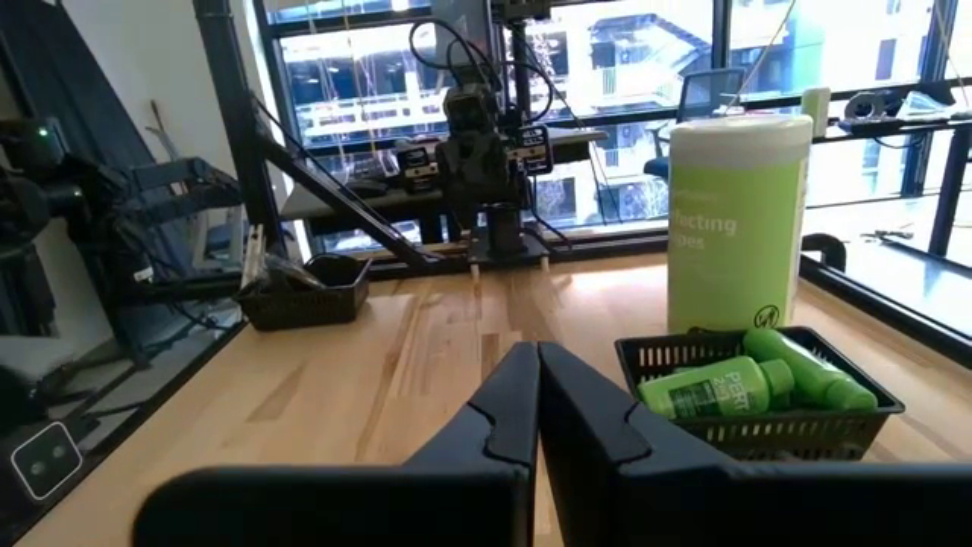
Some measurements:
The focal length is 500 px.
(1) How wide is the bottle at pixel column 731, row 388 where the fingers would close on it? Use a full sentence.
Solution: The bottle at pixel column 731, row 388 is roughly 35 mm across.
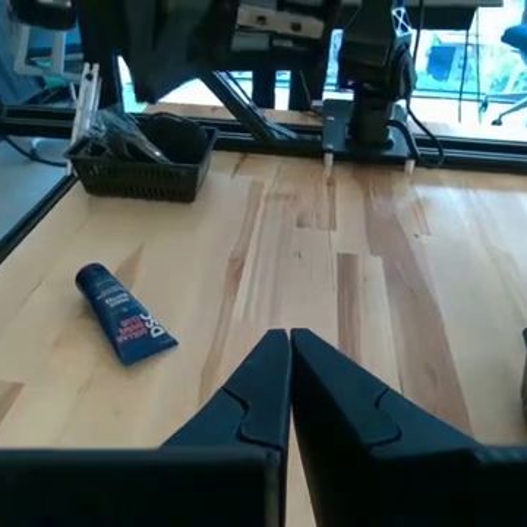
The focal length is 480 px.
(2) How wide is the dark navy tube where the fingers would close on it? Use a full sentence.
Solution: The dark navy tube is roughly 33 mm across.
